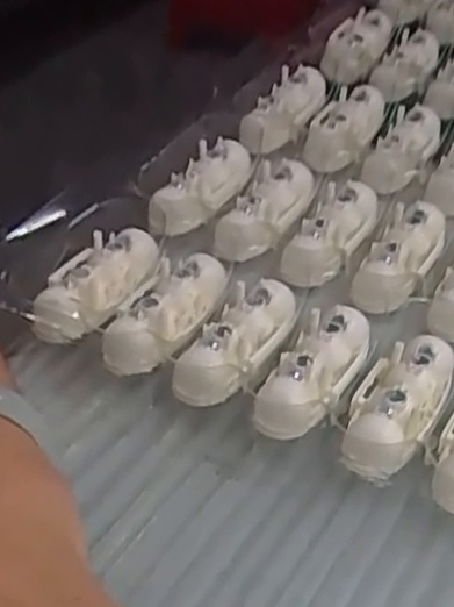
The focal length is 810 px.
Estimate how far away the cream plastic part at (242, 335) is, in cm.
27.9
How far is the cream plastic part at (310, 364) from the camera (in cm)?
27.1
